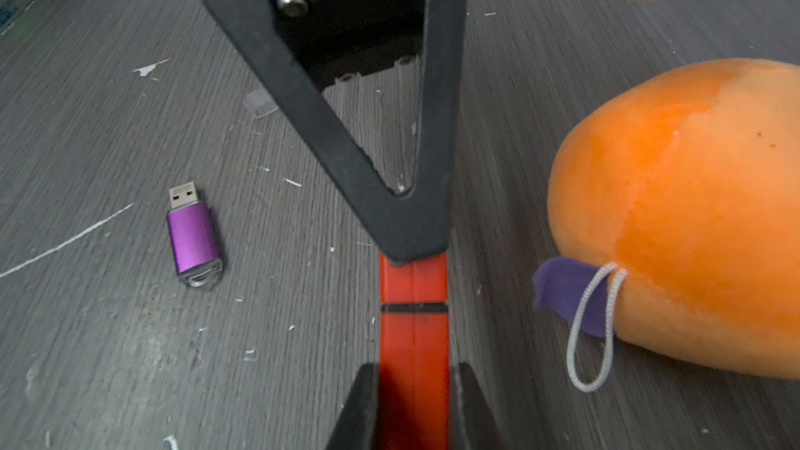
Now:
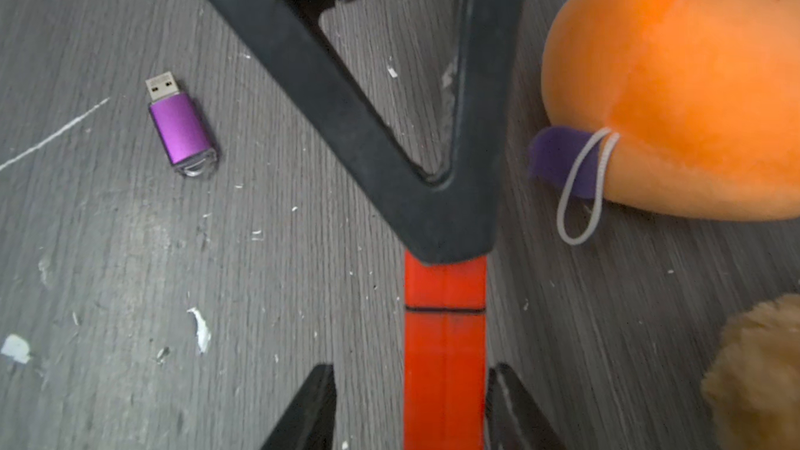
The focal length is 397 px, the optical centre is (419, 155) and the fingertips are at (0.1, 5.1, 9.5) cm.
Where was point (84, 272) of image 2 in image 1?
[68, 385]
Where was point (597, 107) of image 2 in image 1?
[602, 241]
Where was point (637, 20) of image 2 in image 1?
[635, 157]
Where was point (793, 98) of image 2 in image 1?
out of view
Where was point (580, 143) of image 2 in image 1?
[587, 276]
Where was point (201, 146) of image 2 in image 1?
[209, 256]
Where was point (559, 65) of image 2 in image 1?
[563, 196]
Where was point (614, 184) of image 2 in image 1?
[626, 324]
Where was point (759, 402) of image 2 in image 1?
out of view
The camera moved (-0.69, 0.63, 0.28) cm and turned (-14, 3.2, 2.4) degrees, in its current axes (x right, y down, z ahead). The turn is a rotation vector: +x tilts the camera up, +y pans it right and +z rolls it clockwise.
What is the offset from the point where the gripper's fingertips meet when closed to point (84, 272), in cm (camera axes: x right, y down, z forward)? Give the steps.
Same point in image 1: (68, 385)
Lens distortion: small, but non-square pixels can throw off triangulation
Depth ≈ 15.1 cm
Right of the camera ≈ -12.8 cm
Down from the camera ≈ 4.2 cm
From the fingertips = (right, down, depth) − fingertips = (-12.8, 4.2, 15.1) − (0.1, 5.1, 9.5) = (-12.9, -0.9, 5.6) cm
Between the fingers? no
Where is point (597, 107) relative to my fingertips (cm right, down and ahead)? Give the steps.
Same point in image 1: (602, 241)
Lens distortion: small, but non-square pixels can throw off triangulation
Depth ≈ 13.8 cm
Right of the camera = (x − centre x) × depth ÷ focal length = (597 − 419) × 13.8 ÷ 397 = 6.2 cm
Down from the camera = (y − centre y) × depth ÷ focal length = (107 − 155) × 13.8 ÷ 397 = -1.7 cm
From the fingertips = (right, down, depth) − fingertips = (6.2, -1.7, 13.8) − (0.1, 5.1, 9.5) = (6.1, -6.8, 4.3) cm
Between the fingers? no
